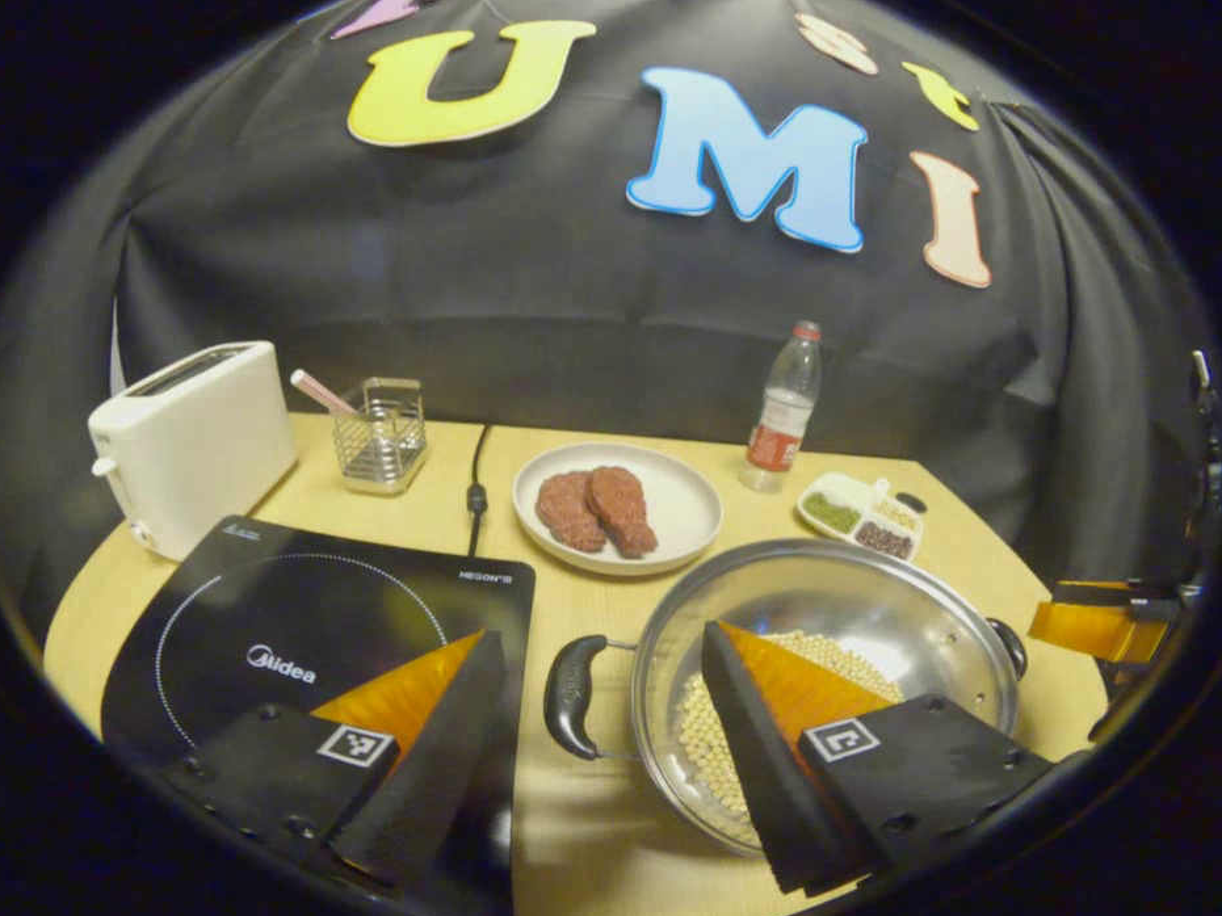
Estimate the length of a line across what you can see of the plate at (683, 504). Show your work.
Physical span ≈ 21.4 cm
Opposite edges: (513, 492), (718, 526)
Apparent span = sqrt((718 - 513)^2 + (526 - 492)^2) = 208 px
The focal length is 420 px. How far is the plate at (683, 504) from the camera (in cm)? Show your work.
Depth = focal length * physical span / apparent span = 420 * 21.4 / 208 = 43.2 cm
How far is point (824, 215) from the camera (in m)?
0.458
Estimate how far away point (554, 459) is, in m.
0.484
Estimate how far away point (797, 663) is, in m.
0.109
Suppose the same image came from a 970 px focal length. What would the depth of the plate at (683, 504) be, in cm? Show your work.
Depth = focal length * physical span / apparent span = 970 * 21.4 / 208 = 99.8 cm
